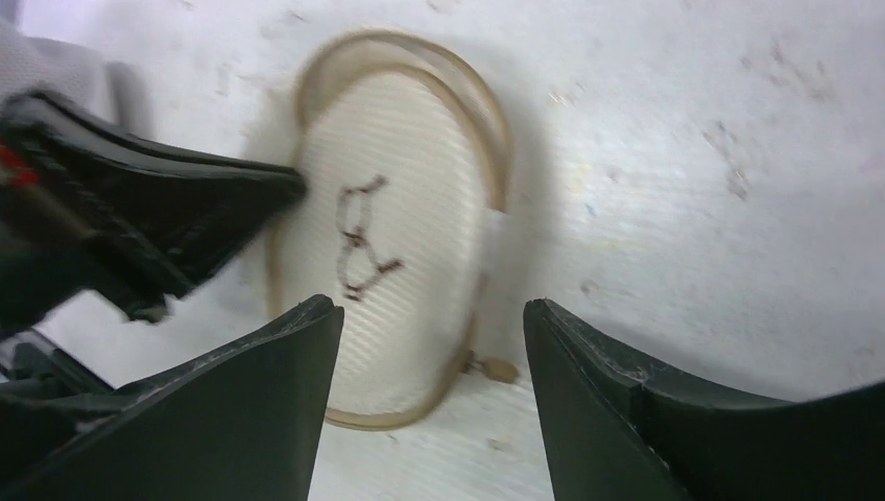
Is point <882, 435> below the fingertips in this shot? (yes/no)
yes
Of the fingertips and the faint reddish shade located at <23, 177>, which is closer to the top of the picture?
the faint reddish shade located at <23, 177>
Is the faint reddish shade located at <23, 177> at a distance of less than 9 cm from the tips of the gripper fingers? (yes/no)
no
